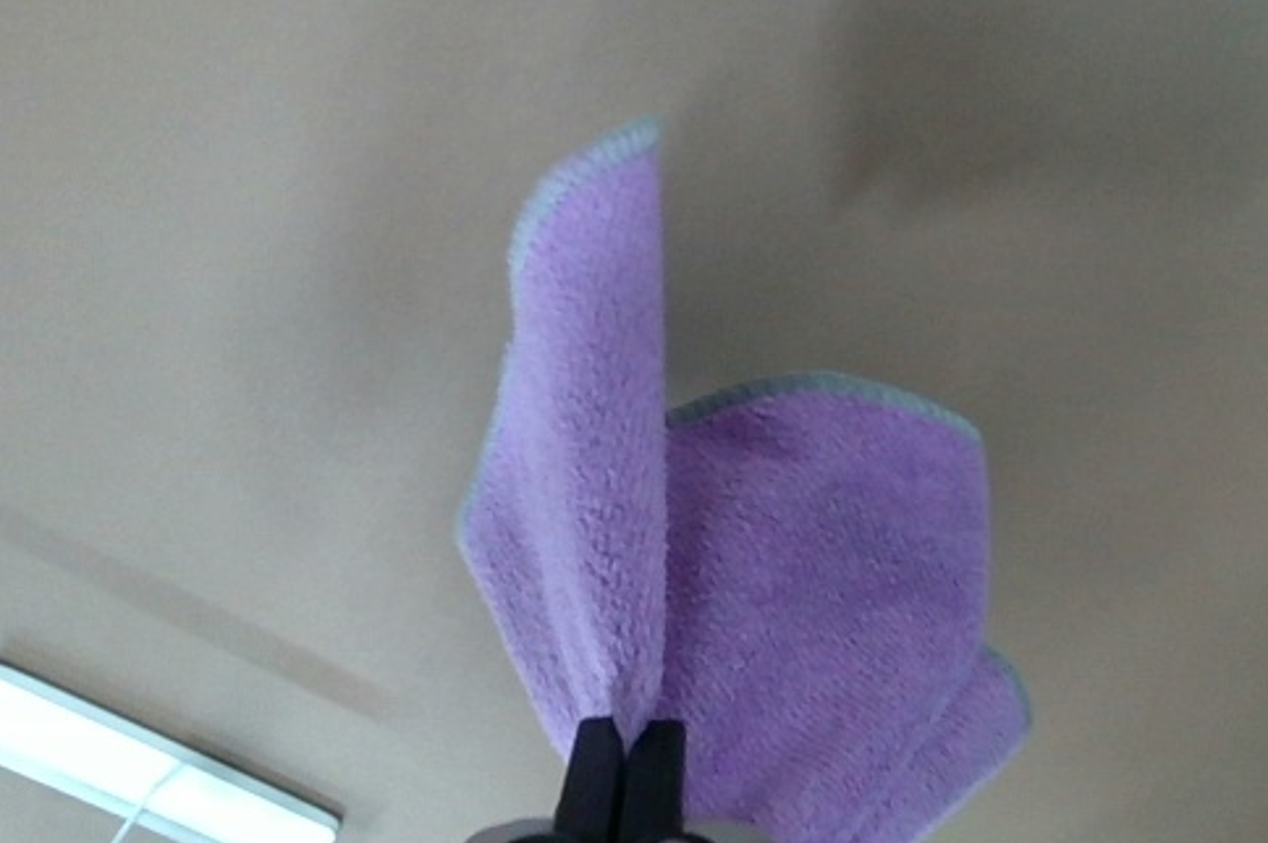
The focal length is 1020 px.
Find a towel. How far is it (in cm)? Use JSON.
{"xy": [750, 566], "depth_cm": 18.8}
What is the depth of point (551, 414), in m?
0.170
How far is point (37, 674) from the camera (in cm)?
59.1
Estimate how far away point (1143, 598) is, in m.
0.419
